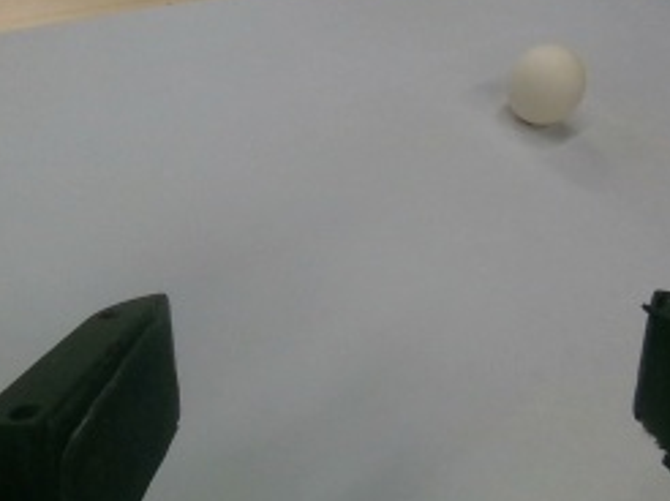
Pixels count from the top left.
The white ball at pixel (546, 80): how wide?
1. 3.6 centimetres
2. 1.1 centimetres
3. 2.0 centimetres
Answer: 1
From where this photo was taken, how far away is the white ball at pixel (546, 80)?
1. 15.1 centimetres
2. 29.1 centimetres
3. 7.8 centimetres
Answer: 2
